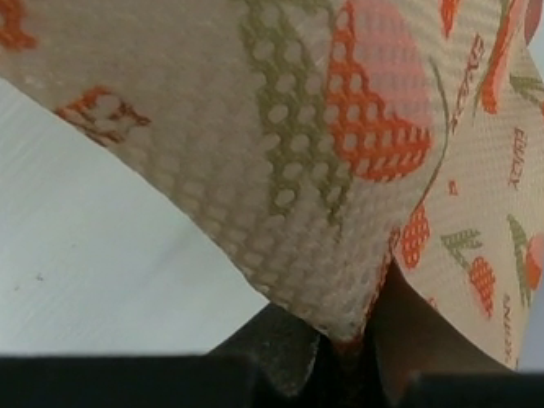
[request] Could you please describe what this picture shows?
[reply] A close-up view shows a cream, mesh-like cloth with orange, pink and green designs gathered at the dark gripper, above a pale surface.
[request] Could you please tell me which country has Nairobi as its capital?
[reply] Kenya
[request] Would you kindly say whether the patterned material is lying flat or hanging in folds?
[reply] Hanging in folds
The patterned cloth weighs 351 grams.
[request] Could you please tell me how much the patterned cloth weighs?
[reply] 351 grams
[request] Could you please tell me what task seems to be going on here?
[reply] Picking up a patterned cloth
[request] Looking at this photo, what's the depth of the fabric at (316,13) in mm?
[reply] 72 mm.
